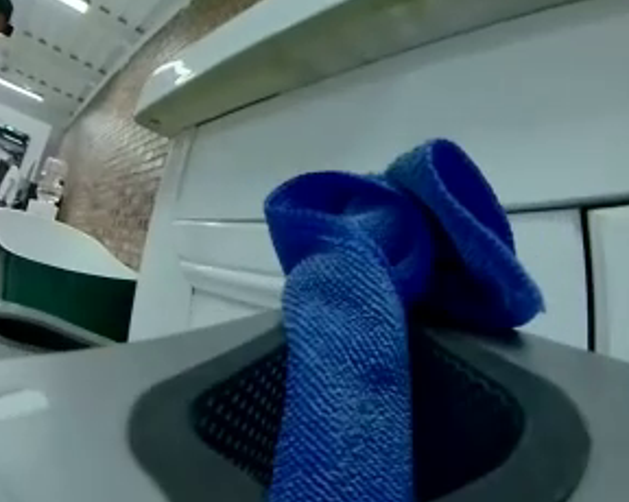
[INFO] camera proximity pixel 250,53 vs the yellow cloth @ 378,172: no yellow cloth in this image
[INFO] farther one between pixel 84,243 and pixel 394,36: pixel 84,243
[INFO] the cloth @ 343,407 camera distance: 8.3 centimetres
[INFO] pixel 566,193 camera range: 9.9 centimetres
